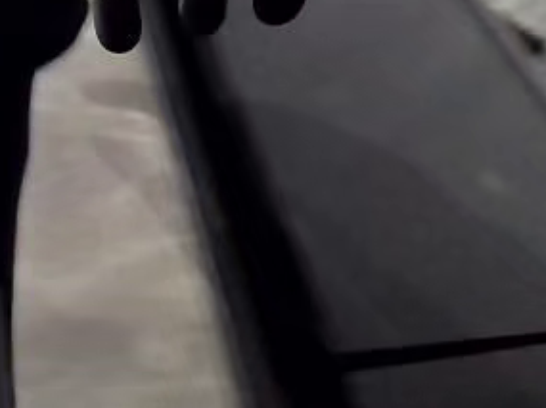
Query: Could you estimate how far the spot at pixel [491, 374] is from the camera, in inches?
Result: 10.3 in
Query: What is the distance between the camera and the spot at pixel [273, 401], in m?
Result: 0.181 m
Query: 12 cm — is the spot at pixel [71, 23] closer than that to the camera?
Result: Yep
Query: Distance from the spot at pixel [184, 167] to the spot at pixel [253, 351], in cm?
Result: 6.9 cm
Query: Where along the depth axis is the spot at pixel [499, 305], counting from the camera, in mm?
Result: 297 mm
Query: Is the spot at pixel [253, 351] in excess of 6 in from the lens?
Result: Yep
